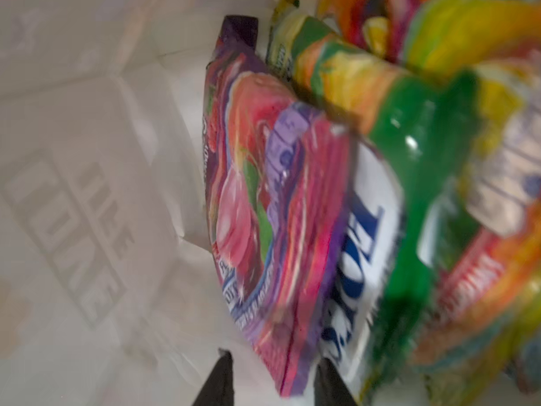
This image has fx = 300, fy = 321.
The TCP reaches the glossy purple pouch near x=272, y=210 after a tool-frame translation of 0.1 centimetres to the right, 4.0 centimetres up and 2.5 centimetres forward.
